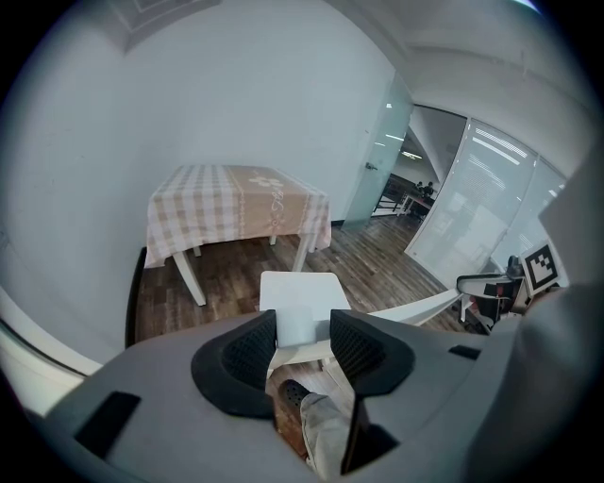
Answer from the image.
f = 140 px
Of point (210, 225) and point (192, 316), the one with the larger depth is point (192, 316).
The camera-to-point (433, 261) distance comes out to 173.6 cm.
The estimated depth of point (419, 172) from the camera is 345.3 cm.
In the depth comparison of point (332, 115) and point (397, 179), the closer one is point (332, 115).
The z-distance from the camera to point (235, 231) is 58.9 cm.
